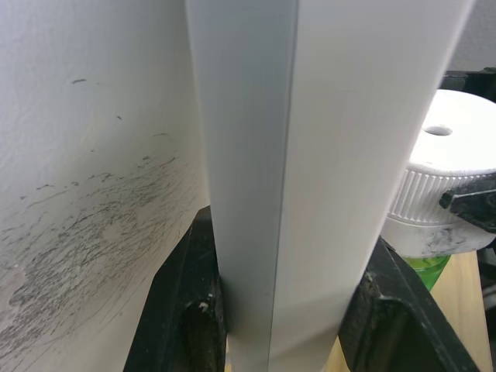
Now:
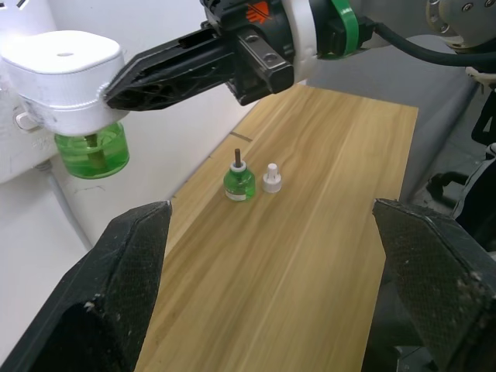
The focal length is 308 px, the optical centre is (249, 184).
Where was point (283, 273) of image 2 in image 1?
out of view
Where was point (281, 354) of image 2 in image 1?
out of view
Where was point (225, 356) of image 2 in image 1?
out of view
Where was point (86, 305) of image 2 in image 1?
on the gripper
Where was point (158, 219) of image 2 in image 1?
on the gripper
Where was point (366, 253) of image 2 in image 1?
out of view
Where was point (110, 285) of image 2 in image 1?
on the gripper
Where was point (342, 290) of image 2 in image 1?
out of view
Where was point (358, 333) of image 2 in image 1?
out of view
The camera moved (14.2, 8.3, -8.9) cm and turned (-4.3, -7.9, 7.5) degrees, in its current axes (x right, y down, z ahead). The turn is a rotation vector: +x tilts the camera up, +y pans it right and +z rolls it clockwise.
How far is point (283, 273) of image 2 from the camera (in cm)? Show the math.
In image 1: out of view, so can't triangulate
Estimated depth ≈ 34.9 cm
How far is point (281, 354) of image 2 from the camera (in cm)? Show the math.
In image 1: out of view, so can't triangulate
Estimated depth ≈ 29.2 cm
